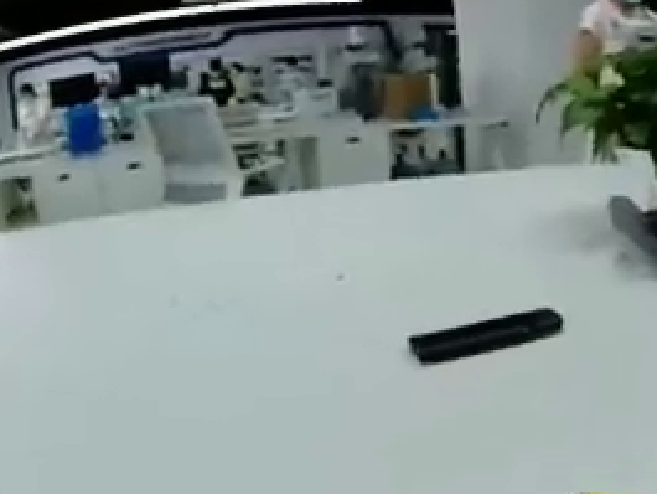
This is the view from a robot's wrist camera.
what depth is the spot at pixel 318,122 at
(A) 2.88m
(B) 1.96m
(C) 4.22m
(A)
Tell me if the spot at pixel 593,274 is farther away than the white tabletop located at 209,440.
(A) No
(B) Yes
(B)
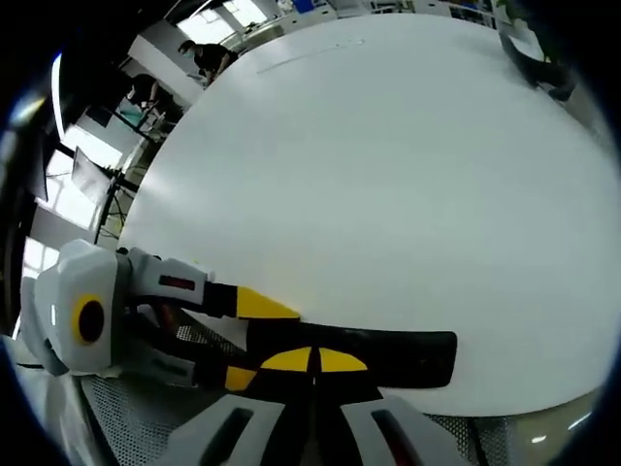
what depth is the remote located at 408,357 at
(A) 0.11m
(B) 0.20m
(A)
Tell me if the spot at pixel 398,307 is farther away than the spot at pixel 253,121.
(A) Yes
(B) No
(B)
